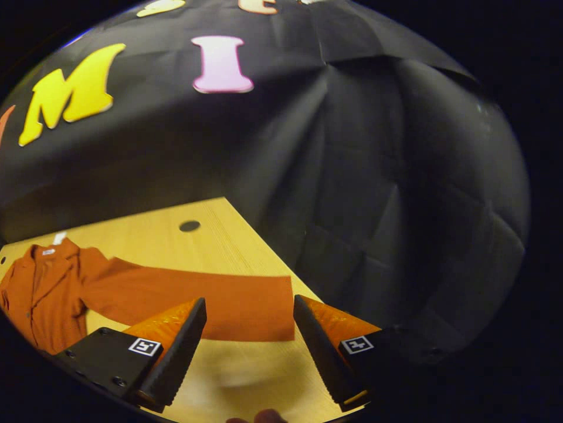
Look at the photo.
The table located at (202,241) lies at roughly 36.9 cm from the camera.
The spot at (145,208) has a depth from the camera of 45.8 cm.
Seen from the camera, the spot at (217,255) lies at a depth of 33.2 cm.
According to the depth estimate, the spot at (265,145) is 57.7 cm from the camera.
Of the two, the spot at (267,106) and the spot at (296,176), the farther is the spot at (296,176).
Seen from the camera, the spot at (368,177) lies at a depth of 56.8 cm.
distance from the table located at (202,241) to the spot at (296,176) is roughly 44.9 cm
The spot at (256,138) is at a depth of 54.8 cm.
